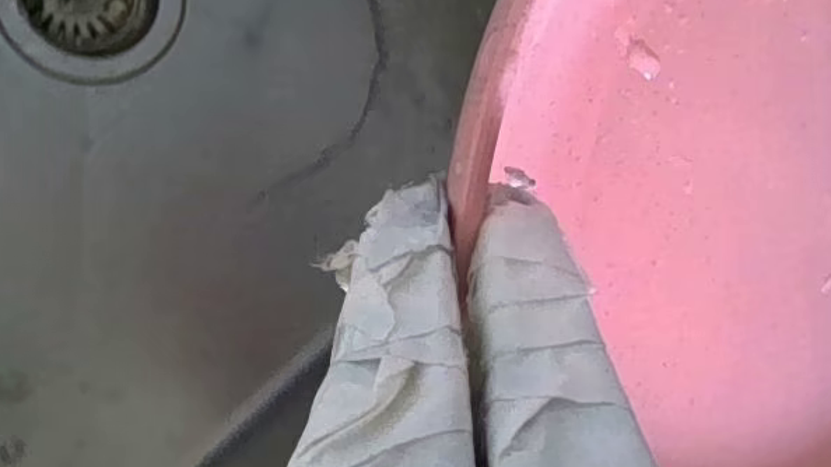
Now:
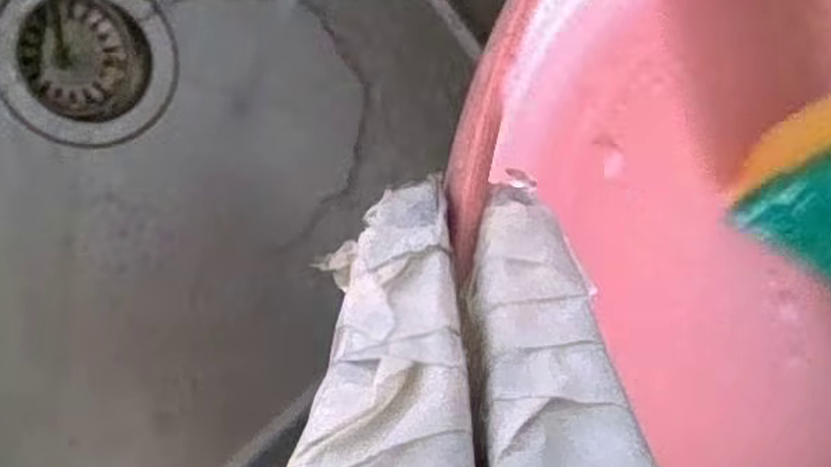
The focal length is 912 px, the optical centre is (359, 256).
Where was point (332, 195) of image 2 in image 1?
[347, 130]
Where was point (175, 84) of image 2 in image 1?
[183, 15]
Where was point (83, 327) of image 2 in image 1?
[93, 270]
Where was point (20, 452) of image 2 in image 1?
[32, 396]
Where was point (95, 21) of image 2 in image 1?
out of view
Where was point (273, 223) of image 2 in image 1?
[286, 160]
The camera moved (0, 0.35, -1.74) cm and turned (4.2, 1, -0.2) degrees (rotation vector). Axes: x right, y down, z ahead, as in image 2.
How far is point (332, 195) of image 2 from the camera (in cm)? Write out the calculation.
Match in image 1: (347, 130)
Lens distortion: small
Without the rotation = (347, 130) rotated by (-4.2, -1, 0.2) degrees = (332, 197)
Shift in y = 197 - 195 = 2 px, too small to triangulate
Depth ≈ 63.2 cm
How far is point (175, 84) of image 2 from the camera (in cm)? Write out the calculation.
Match in image 1: (183, 15)
Lens distortion: small
Without the rotation = (183, 15) rotated by (-4.2, -1, 0.2) degrees = (170, 84)
Shift in x = 170 - 175 = -5 px, too small to triangulate
Depth ≈ 60.8 cm
